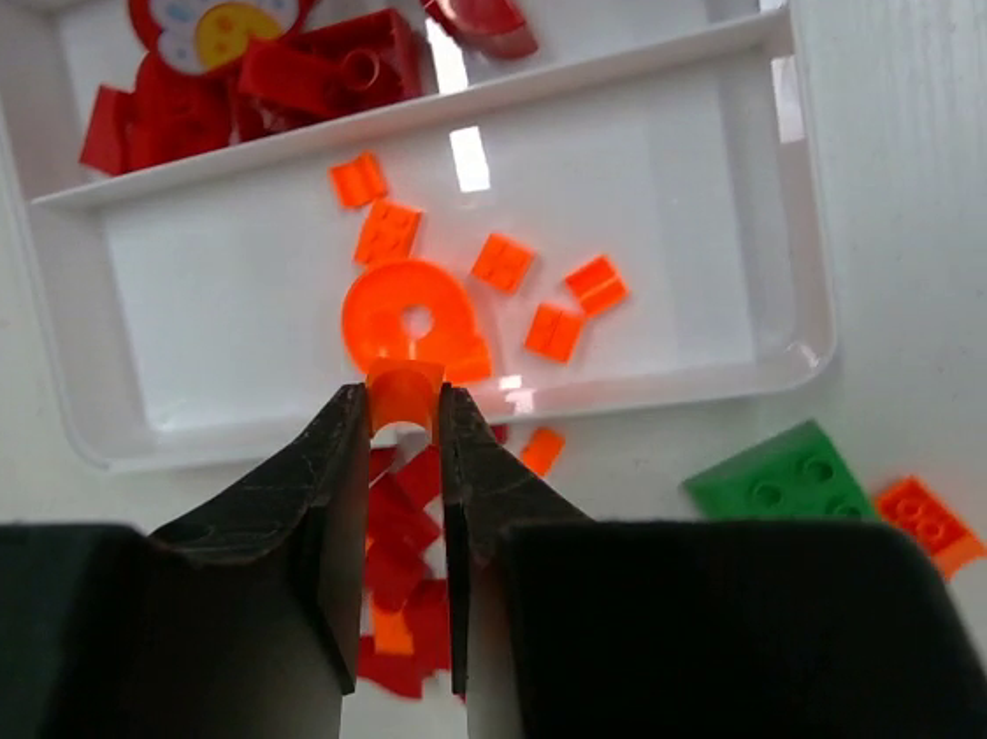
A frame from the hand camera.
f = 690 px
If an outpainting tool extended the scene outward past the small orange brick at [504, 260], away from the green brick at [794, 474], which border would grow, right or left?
left

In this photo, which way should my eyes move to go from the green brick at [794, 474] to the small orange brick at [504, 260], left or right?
left

